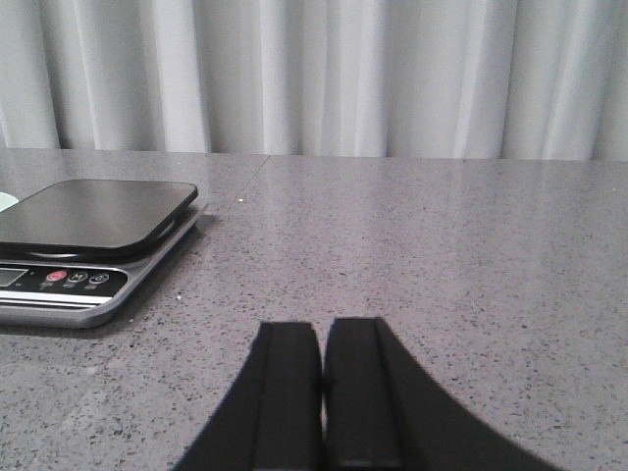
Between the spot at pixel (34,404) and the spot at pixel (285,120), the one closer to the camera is the spot at pixel (34,404).
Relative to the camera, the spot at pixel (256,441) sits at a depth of three inches.
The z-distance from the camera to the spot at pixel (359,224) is eighteen inches.
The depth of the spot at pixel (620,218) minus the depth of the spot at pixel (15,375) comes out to nine inches.
